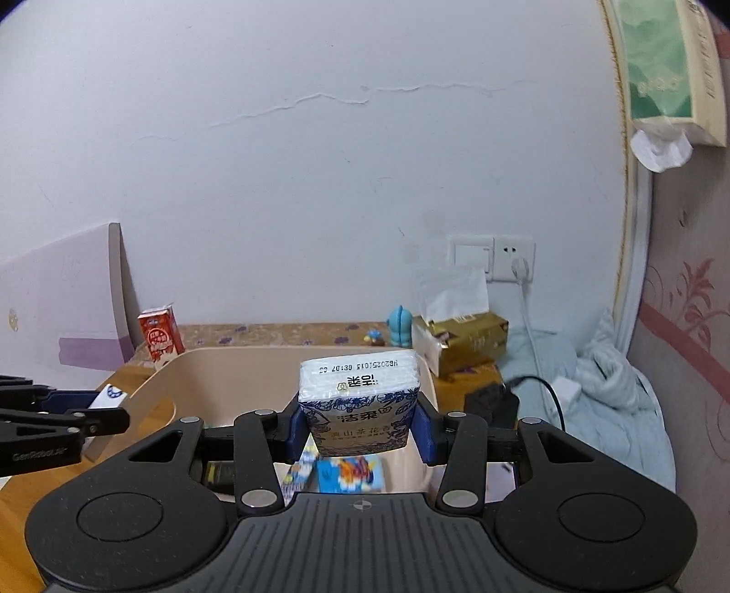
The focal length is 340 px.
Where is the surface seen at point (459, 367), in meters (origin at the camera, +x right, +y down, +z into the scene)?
(0.150, 0.073, 0.519)

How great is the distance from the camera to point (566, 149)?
1.704 feet

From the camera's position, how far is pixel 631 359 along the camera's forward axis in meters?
0.589

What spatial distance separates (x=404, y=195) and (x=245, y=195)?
32.3 cm

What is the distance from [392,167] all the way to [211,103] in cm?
41.5

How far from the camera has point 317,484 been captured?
0.318 meters

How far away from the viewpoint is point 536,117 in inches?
19.85

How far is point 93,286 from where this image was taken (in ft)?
2.269

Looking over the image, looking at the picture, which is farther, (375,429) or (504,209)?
(504,209)

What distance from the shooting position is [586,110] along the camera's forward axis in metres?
0.473

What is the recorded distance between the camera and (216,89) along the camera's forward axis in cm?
54.3

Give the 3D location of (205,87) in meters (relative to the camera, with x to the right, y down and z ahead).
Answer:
(-0.338, -0.498, 0.542)

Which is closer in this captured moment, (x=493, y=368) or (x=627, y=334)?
(x=493, y=368)

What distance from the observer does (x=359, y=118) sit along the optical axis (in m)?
0.555

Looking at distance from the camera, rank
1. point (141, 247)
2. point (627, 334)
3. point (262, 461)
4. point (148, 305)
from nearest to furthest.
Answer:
point (262, 461) < point (627, 334) < point (141, 247) < point (148, 305)

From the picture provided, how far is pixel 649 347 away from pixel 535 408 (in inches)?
12.60

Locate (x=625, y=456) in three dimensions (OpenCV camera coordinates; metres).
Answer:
(0.422, 0.217, 0.396)

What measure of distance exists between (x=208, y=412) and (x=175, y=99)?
0.666 metres

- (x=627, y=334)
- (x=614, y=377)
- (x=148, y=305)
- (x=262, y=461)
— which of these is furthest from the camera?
(x=148, y=305)

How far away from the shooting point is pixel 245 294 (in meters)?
0.732

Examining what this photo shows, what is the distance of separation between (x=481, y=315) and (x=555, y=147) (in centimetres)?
37.4

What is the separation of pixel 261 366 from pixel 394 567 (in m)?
0.373

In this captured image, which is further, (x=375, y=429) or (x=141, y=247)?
(x=141, y=247)
